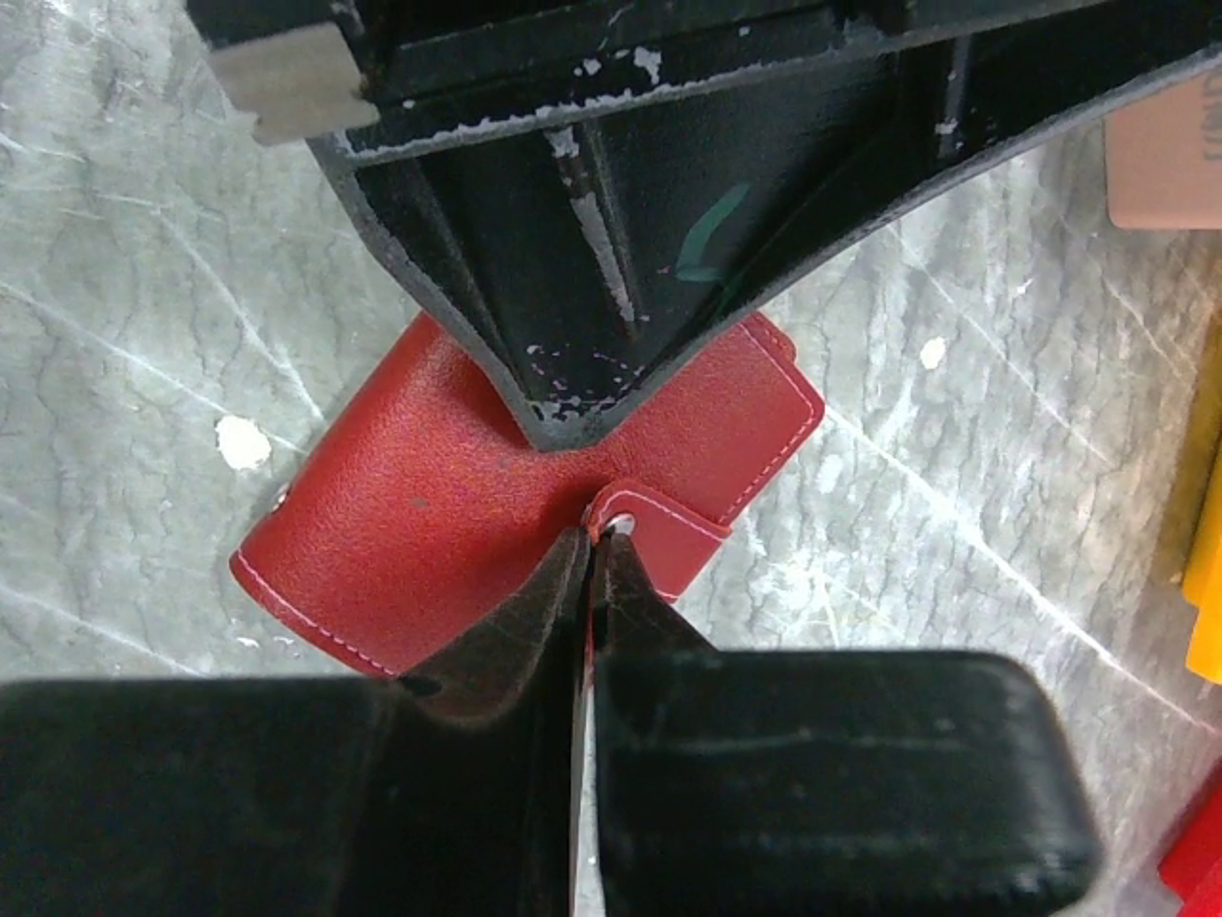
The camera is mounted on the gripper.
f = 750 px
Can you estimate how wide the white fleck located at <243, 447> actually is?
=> 11 mm
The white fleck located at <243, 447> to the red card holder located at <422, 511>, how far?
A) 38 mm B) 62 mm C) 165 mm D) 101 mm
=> A
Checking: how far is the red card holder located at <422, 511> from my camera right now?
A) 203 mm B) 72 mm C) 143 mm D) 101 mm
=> C
